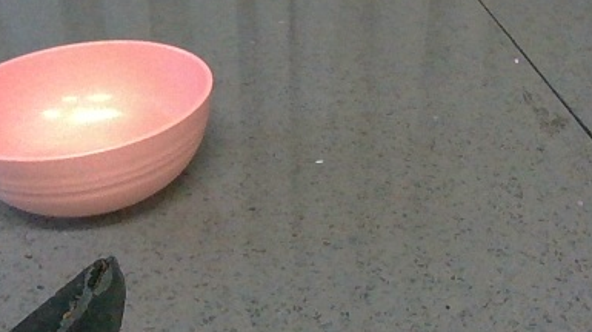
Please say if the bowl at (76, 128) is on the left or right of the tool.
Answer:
left
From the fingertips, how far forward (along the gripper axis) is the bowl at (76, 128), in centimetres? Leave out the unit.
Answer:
24.4
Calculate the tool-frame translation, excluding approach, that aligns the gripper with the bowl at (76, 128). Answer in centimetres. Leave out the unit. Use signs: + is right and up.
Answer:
-14.6, -11.2
